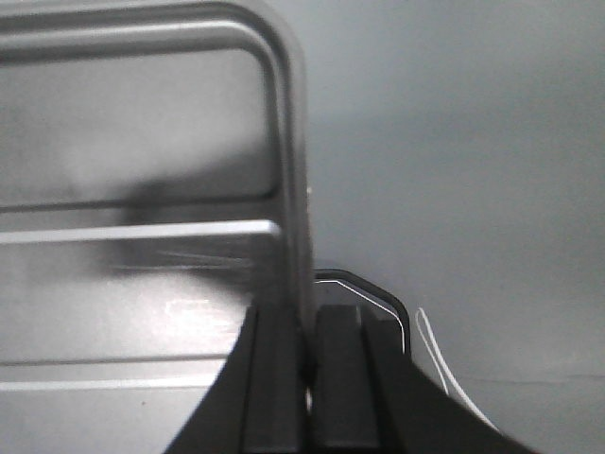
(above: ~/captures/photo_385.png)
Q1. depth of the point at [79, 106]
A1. 13.3 centimetres.

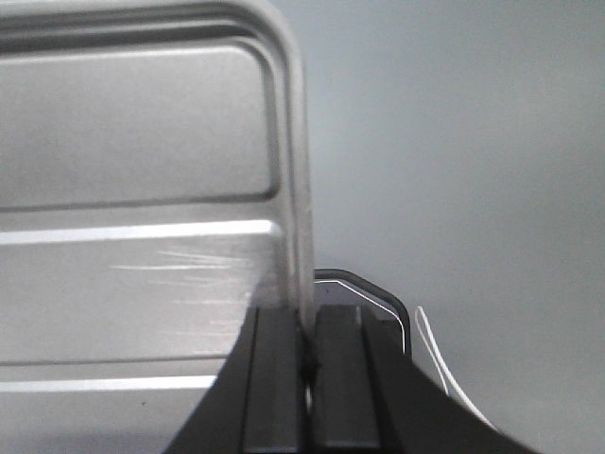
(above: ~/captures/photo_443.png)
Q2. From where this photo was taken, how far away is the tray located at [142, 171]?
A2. 12.3 centimetres.

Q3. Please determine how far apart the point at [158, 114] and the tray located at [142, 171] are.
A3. 1.5 centimetres.

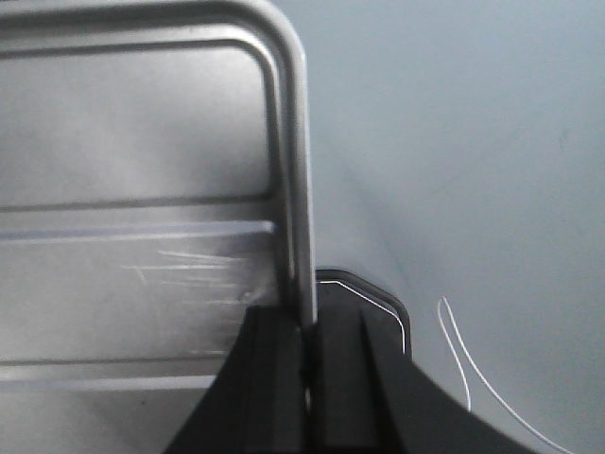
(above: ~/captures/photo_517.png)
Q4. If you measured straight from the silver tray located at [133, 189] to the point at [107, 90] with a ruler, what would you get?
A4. 2.4 centimetres.

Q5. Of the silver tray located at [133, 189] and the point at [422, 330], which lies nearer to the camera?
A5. The silver tray located at [133, 189].

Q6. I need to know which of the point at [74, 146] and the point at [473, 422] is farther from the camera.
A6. The point at [74, 146].

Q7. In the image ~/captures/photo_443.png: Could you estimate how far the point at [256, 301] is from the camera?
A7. 13.7 centimetres.

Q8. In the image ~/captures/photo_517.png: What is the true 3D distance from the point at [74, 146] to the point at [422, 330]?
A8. 100.9 centimetres.

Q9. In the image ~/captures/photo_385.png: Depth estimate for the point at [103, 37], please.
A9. 12.5 centimetres.

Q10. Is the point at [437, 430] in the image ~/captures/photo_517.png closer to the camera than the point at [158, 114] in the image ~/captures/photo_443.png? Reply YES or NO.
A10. YES.

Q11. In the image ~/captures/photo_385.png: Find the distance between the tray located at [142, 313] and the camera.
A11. 14.1 centimetres.

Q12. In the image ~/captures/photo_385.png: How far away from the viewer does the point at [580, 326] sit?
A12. 104.3 centimetres.

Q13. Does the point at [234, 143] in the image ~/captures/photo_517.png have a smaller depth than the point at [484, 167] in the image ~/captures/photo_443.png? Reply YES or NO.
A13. YES.

